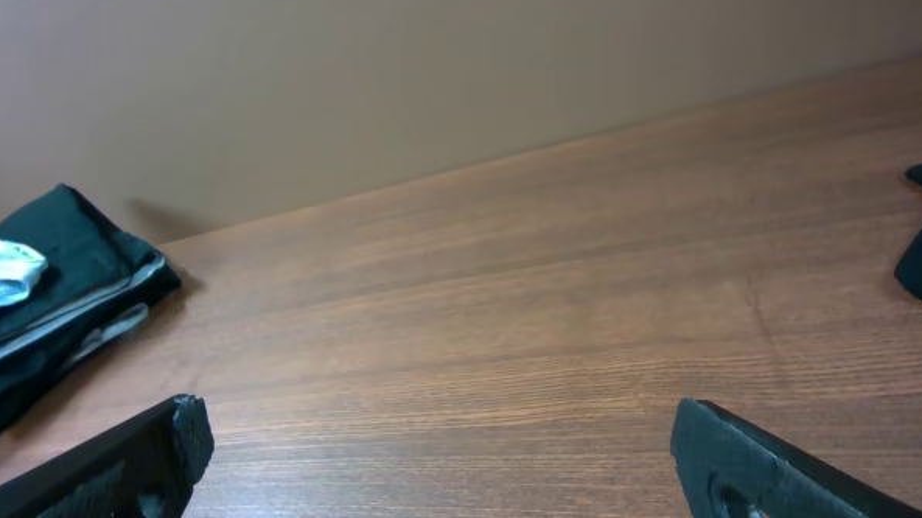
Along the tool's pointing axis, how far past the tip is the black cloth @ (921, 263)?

About 18.6 centimetres, forward only.

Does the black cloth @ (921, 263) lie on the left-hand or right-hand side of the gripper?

right

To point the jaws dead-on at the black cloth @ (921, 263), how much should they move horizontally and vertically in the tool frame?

Move 27.5 centimetres right and 6.3 centimetres down.

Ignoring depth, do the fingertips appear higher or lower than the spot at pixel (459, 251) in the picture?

The fingertips are lower in the picture.

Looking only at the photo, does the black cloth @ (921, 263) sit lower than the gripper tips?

No.

